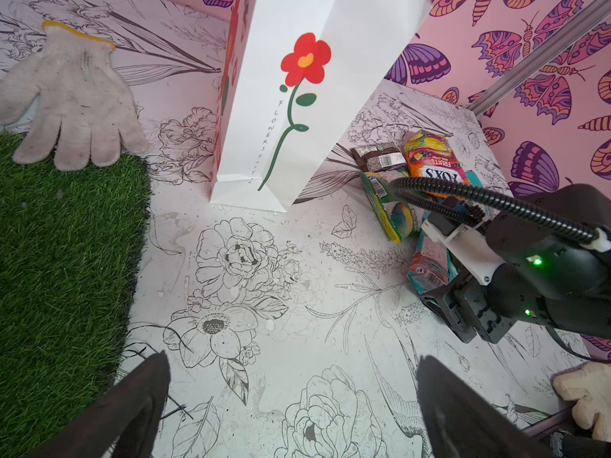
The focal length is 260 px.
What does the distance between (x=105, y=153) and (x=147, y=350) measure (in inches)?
8.13

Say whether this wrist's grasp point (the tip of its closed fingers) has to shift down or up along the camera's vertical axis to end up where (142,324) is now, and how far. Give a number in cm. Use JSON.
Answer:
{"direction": "down", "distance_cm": 4.2}

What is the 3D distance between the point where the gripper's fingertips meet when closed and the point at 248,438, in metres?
0.231

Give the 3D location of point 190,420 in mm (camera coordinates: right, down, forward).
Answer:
(-112, 174, 247)

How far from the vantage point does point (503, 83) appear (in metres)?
0.785

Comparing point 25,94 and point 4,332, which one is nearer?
point 4,332

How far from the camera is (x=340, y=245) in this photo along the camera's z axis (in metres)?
0.404

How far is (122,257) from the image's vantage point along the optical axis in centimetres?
25.9

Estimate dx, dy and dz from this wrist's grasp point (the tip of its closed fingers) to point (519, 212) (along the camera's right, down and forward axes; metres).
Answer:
(0.160, -0.060, 0.100)

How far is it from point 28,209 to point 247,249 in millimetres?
222

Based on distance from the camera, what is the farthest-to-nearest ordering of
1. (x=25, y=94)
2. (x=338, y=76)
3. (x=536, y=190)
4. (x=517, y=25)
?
(x=536, y=190)
(x=517, y=25)
(x=25, y=94)
(x=338, y=76)

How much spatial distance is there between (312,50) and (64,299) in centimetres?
29.6

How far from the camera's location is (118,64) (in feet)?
1.145

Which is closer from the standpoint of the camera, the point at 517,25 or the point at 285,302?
the point at 285,302

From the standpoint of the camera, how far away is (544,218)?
189mm

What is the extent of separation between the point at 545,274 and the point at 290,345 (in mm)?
249

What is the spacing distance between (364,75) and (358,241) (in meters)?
0.264

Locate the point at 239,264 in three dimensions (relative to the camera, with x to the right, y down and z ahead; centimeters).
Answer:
(-8.5, 4.1, 32.3)

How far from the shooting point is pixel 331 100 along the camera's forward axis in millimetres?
216

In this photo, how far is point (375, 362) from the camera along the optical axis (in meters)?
0.358

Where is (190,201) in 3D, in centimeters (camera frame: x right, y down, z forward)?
(-15.0, -3.4, 32.4)

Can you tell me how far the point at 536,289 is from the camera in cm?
22.4

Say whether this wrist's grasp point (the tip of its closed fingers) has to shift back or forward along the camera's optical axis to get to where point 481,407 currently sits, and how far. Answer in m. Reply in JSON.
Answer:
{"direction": "back", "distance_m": 0.025}

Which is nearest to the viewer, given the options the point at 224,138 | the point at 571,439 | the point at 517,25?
the point at 224,138

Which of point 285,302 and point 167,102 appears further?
point 167,102

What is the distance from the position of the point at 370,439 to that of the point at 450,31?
2.602ft

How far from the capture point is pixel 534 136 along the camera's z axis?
74.0cm
